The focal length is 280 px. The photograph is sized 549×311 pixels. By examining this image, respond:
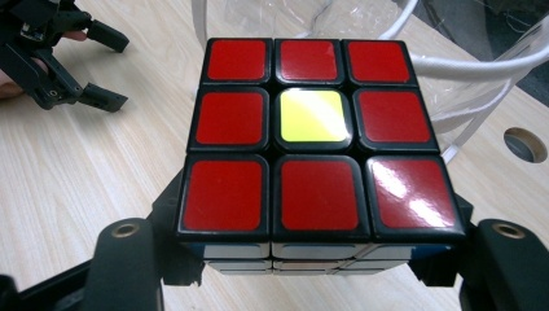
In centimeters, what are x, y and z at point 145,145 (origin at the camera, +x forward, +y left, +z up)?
(29.4, 13.4, 1.0)

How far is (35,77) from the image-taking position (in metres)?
0.24

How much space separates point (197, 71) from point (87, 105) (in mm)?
128

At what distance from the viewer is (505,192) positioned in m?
0.30

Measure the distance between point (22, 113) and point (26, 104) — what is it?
0.01 m

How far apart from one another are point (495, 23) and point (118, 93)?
193.4 centimetres

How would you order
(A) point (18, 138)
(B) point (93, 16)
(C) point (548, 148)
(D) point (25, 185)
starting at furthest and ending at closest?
(B) point (93, 16), (C) point (548, 148), (A) point (18, 138), (D) point (25, 185)

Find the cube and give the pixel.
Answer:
[310,136]

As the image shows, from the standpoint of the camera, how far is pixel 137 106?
12.49 inches

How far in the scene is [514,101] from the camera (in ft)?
1.21

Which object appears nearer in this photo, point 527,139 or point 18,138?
point 18,138

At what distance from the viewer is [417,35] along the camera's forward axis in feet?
1.38

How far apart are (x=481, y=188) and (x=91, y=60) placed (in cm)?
47.6

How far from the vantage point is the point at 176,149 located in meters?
0.29

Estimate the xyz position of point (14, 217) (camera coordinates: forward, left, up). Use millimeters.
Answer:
(248, 230, -55)

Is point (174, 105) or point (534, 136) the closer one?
point (174, 105)

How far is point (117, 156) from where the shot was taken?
28.5 centimetres

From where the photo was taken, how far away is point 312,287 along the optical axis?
0.784ft
